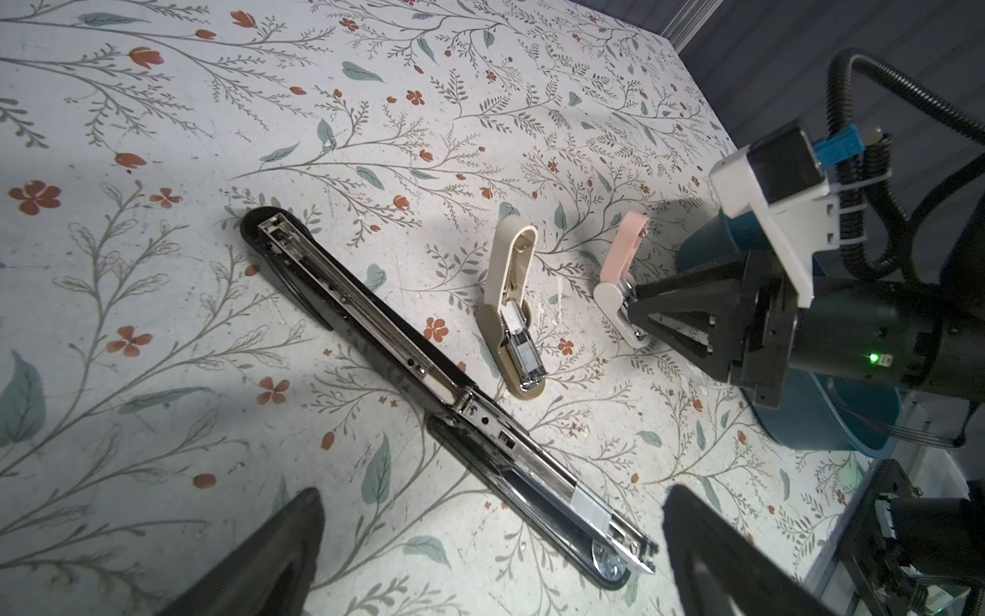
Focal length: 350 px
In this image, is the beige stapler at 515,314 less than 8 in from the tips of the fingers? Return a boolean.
True
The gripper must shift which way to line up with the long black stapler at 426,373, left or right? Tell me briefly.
Left, judging by the image.
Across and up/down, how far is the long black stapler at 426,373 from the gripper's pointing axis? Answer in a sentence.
Move 1.4 in to the left and 1.1 in down.
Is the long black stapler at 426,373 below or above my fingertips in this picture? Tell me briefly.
The long black stapler at 426,373 appears above the fingertips in the picture.
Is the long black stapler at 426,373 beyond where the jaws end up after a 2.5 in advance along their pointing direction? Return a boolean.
True
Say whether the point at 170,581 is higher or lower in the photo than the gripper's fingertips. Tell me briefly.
The point at 170,581 is lower in the photo.
